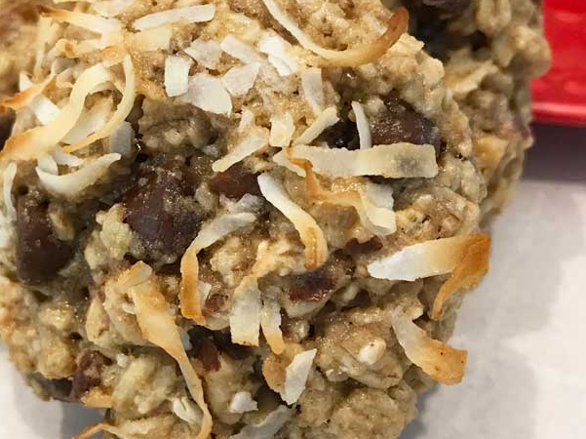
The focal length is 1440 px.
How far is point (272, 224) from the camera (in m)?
0.165
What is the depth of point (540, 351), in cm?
20.1
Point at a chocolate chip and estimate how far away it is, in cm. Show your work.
Location: (163, 209)
Opposite edges: (161, 161), (166, 261)
Size in pixels = √((166 - 161)² + (261 - 161)²) = 100 px
Actual size ≈ 1.2 cm
Distance from the camera = focal length × actual size / size in pixels = 1440 × 1.2 / 100 = 17.3 cm
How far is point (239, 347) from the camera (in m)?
0.169
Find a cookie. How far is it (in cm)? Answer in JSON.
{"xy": [235, 218], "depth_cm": 16.4}
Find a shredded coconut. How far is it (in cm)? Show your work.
Location: (371, 160)
Opposite edges: (291, 154), (435, 162)
Size in pixels = √((435 - 291)² + (162 - 154)²) = 144 px
Actual size ≈ 1.6 cm
Distance from the camera = focal length × actual size / size in pixels = 1440 × 1.6 / 144 = 16.0 cm
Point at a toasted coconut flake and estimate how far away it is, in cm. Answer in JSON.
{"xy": [170, 343], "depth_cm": 16.4}
